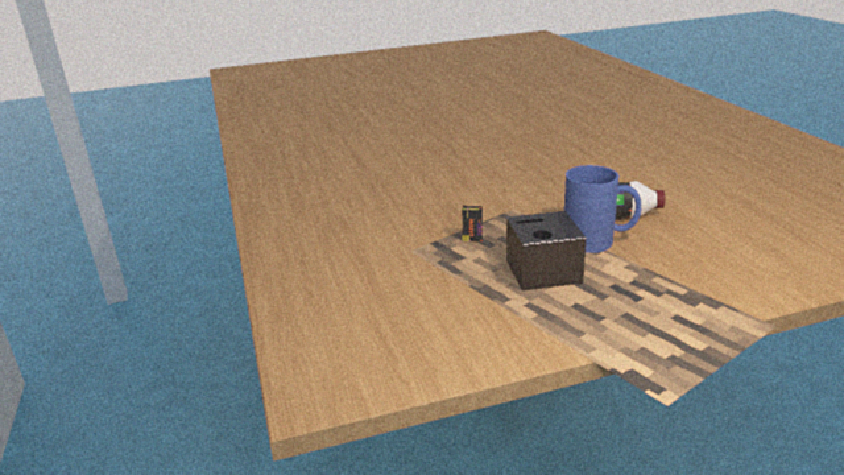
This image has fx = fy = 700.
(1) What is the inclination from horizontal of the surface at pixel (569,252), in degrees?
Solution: 90 degrees
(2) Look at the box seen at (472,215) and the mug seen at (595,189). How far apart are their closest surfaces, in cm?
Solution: 12.3 centimeters
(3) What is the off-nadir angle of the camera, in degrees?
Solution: 62 degrees
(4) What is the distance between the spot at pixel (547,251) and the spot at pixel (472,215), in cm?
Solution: 17.1 centimeters
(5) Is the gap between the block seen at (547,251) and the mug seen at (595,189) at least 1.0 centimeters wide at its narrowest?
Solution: yes
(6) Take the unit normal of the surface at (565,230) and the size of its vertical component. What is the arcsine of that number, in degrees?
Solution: 90 degrees
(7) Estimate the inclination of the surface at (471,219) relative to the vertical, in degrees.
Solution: 0 degrees
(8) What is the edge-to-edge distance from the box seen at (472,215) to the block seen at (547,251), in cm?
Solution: 6.8 centimeters
